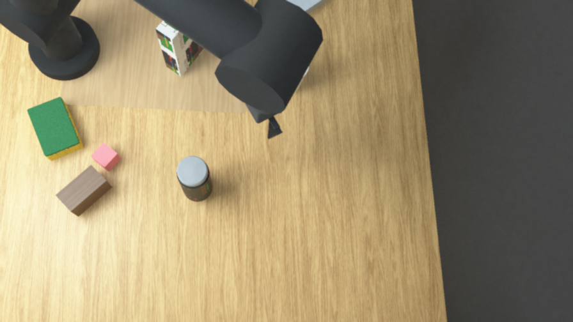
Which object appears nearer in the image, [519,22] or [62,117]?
[519,22]

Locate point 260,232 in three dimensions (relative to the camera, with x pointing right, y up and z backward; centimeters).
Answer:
(-5.3, -14.6, -115.9)

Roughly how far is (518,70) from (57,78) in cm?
90.9

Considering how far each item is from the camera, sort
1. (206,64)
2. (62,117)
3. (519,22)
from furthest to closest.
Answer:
(206,64)
(62,117)
(519,22)

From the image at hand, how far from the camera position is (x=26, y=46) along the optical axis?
4.045 feet

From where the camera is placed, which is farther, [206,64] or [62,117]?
[206,64]

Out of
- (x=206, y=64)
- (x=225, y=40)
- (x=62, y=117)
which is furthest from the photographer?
(x=206, y=64)

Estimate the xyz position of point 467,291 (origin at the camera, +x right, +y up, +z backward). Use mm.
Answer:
(329, -238, -1034)

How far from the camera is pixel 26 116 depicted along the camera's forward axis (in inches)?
46.84

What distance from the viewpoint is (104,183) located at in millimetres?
1114

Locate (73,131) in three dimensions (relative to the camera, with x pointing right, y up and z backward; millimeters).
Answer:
(-431, 60, -1149)

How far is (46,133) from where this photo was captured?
1143mm

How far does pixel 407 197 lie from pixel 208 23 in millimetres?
649

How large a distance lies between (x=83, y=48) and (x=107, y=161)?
0.261 metres

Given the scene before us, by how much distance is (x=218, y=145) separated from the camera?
3.949ft

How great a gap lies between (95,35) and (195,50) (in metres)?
0.216

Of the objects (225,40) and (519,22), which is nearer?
(225,40)

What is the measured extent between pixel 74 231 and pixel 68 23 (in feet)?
1.347

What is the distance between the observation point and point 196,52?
48.53 inches

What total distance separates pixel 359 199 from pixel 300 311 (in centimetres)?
26.1

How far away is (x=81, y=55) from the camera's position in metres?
1.199

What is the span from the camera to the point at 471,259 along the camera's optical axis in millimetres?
1012

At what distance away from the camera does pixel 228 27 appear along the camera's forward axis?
728 millimetres
